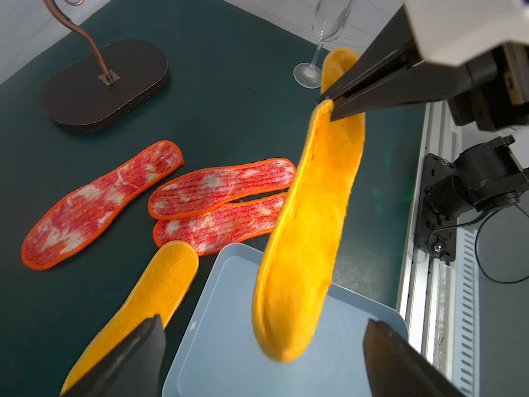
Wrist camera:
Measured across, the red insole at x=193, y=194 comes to 5.9 cm.
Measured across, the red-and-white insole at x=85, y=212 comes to 6.3 cm.
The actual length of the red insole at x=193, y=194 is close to 24.0 cm.
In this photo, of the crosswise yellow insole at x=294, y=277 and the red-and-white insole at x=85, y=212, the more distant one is the red-and-white insole.
